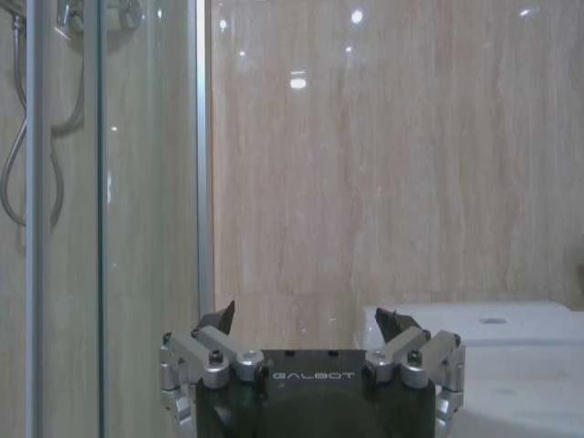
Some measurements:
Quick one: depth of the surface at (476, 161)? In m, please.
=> Around 0.731 m.
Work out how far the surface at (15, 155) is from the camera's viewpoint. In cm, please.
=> Around 73.1 cm.
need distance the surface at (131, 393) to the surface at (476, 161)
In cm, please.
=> Around 82.5 cm.
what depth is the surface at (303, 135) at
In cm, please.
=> Around 77.6 cm.
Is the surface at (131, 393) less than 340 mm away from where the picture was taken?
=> Nope.
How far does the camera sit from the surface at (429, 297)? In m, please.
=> Around 0.718 m.
